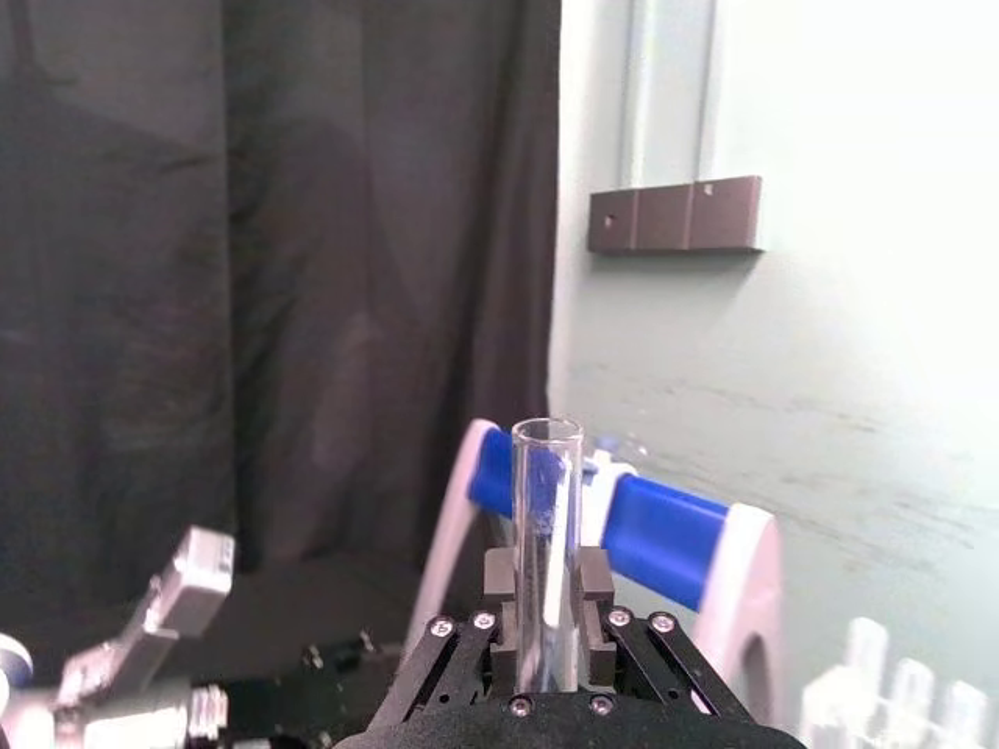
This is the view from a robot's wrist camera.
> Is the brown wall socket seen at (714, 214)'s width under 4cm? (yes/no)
no
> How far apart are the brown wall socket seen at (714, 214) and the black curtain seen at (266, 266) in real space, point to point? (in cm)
About 55.7cm apart.
